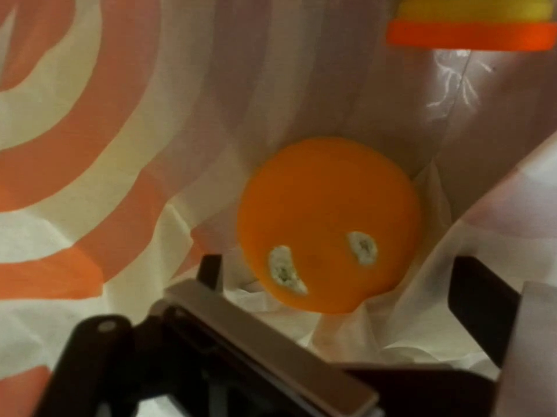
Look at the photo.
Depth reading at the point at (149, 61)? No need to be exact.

18 centimetres

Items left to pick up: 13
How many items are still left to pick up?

13 items

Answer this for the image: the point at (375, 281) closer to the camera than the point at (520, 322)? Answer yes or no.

no

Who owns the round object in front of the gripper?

The photo can't show who owns it.

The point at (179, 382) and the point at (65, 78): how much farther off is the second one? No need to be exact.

8 centimetres

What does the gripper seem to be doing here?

Reaching for a round orange object

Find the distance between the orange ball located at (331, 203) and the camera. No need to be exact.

17 centimetres

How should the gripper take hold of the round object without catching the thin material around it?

Close the jaws gently around its sides, keeping the loose folds of thin material out from between them.

